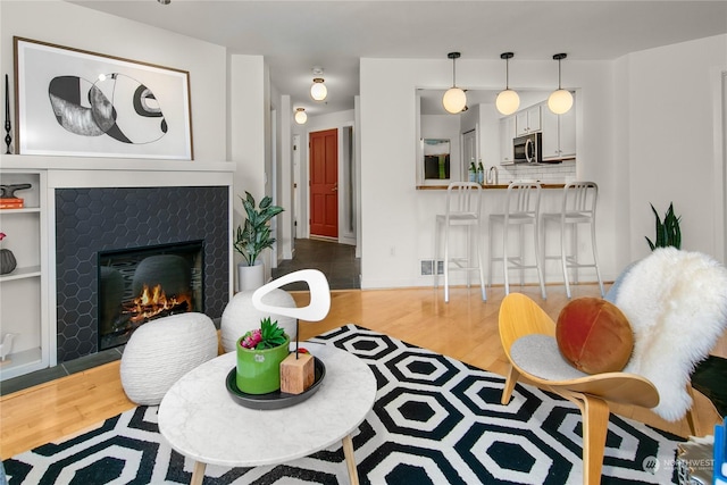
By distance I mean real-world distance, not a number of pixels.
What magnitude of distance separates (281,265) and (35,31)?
3.29 m

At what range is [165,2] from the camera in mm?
2734

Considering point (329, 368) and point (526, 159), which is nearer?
point (329, 368)

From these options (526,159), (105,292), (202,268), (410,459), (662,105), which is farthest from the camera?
(526,159)

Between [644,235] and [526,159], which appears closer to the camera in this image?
[644,235]

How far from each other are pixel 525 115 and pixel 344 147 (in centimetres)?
291

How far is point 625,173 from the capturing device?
4.09 m

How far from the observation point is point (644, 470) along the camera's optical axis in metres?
1.36

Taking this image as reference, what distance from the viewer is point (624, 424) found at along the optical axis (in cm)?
166

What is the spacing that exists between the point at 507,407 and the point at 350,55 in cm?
341

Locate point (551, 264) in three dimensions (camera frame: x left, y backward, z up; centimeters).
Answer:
(-202, -428, -23)

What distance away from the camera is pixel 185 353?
74.3 inches

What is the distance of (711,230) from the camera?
3.64m

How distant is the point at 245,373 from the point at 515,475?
963 mm

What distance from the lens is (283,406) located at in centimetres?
119

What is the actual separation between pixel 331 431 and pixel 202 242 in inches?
92.6

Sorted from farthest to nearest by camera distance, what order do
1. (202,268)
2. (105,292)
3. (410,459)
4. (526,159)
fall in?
(526,159), (202,268), (105,292), (410,459)

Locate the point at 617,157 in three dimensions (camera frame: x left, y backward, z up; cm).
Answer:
(-265, -415, 89)

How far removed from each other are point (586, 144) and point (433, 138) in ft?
11.0

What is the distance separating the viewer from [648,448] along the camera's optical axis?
4.90ft

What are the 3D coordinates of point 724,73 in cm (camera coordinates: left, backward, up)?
(-323, -356, 151)

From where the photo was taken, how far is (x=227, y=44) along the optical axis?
3.56m

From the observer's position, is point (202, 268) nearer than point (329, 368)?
No
